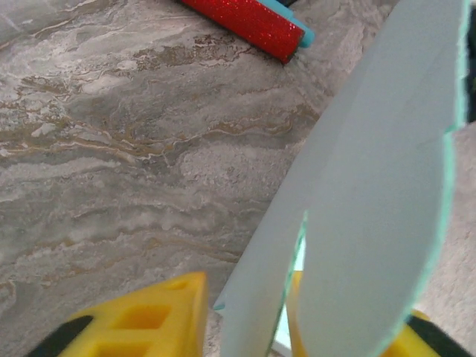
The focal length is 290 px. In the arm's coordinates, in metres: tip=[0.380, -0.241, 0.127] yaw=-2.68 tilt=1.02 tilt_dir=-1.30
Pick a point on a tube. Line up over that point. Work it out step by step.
Tube: at (245, 22)
Spot straight below the gripper: (194, 321)
Error right in the picture ≈ 0.024 m
Error up in the picture ≈ 0.283 m
Picture right, in the arm's axes = (cos(yaw), sin(yaw)) = (cos(-2.68), sin(-2.68)) = (-0.895, -0.445)
Picture up, in the arm's axes = (-sin(yaw), cos(yaw)) = (0.445, -0.895)
Move = error right · picture right + error up · picture up = 0.024 · (-0.895, -0.445) + 0.283 · (0.445, -0.895) = (0.104, -0.264) m
New position = tip + move = (0.380, -0.241) + (0.104, -0.264) = (0.484, -0.505) m
Distance to move = √(0.104² + (-0.264)²) = 0.284 m
Lined up to begin with (within 0.02 m)? 0.284 ≥ 0.02, so no
